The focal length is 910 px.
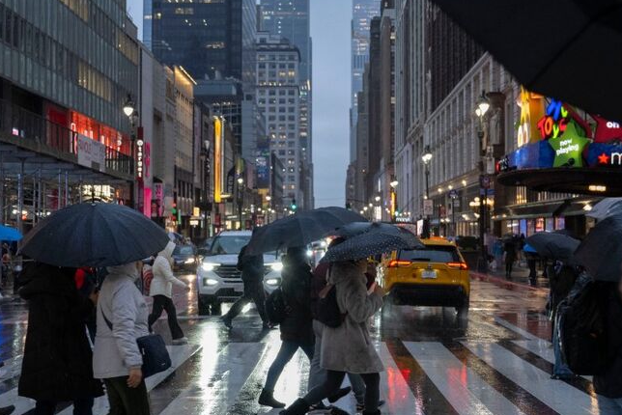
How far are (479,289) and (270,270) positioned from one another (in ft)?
37.9

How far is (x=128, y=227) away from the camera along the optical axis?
7.17 m

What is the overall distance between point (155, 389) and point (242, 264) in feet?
16.1

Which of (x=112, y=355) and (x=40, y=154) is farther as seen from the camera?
(x=40, y=154)

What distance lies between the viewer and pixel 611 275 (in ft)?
17.1

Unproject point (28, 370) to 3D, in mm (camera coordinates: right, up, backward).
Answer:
(-2157, -1245, -7117)

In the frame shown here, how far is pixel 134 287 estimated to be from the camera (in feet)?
23.3

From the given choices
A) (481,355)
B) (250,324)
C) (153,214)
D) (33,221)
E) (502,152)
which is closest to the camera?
(481,355)

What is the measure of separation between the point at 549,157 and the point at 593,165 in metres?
2.22

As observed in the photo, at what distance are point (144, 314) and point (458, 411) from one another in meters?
4.26

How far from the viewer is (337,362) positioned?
845cm

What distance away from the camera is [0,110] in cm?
4030

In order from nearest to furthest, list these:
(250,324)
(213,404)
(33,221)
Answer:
1. (213,404)
2. (250,324)
3. (33,221)

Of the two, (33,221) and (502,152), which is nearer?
(33,221)

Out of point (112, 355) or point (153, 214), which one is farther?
point (153, 214)

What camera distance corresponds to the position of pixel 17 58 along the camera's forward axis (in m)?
47.3

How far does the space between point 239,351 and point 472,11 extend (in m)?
12.6

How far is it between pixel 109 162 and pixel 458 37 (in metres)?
38.5

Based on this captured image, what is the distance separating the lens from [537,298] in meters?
27.0

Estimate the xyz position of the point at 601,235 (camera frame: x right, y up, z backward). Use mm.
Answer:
(1801, -171, -5598)

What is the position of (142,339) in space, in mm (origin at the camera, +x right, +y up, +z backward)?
(-1252, -981, -6883)

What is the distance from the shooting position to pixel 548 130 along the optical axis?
119 feet

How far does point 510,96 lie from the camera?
56612 millimetres
